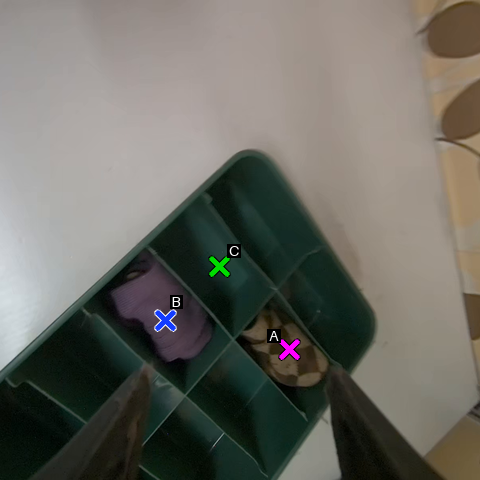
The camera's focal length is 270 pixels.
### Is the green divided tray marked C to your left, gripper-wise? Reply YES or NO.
YES

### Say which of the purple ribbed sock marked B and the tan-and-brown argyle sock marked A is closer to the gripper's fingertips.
the purple ribbed sock

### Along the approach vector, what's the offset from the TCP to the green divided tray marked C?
20.0 cm

